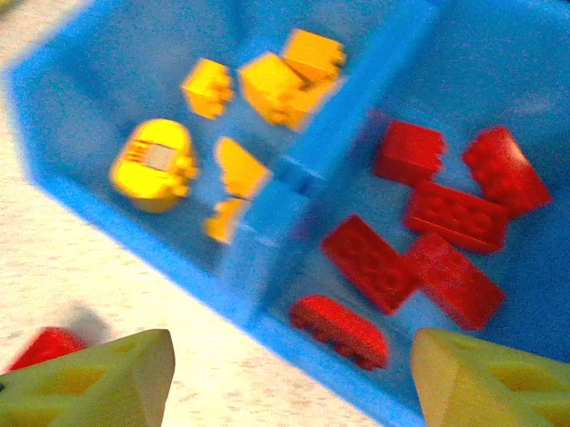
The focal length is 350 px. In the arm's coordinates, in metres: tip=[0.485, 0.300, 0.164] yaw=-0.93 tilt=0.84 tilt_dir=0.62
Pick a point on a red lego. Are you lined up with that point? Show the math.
Red lego: at (357, 338)
Where the gripper would land if lowered straight down: (285, 351)
Gap right in the picture ~ 0.043 m
Gap up in the picture ~ 0.007 m
Picture right, in the arm's axes = (cos(yaw), sin(yaw)) = (cos(-0.93), sin(-0.93)) = (0.598, -0.802)
Picture up, in the arm's axes = (-sin(yaw), cos(yaw)) = (0.802, 0.598)
Move = gap right * picture right + gap up * picture up = 0.043 * (0.598, -0.802) + 0.007 * (0.802, 0.598) = (0.031, -0.030) m
New position = tip + move = (0.485, 0.300) + (0.031, -0.030) = (0.516, 0.270) m
Distance to move = sqrt(0.031**2 + (-0.030)**2) = 0.043 m
Lined up (within 0.02 m)? 0.043 >= 0.02, so no
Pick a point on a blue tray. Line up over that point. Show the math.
Blue tray: at (461, 67)
Where the gripper would land if lowered straight down: (285, 351)
Gap right in the picture ~ 0.118 m
Gap up in the picture ~ 0.177 m
Picture right, in the arm's axes = (cos(yaw), sin(yaw)) = (cos(-0.93), sin(-0.93)) = (0.598, -0.802)
Picture up, in the arm's axes = (-sin(yaw), cos(yaw)) = (0.802, 0.598)
Move = gap right * picture right + gap up * picture up = 0.118 * (0.598, -0.802) + 0.177 * (0.802, 0.598) = (0.213, 0.011) m
New position = tip + move = (0.485, 0.300) + (0.213, 0.011) = (0.698, 0.311) m
Distance to move = sqrt(0.213**2 + 0.011**2) = 0.213 m
Lined up already (within 0.02 m)? 0.213 >= 0.02, so no
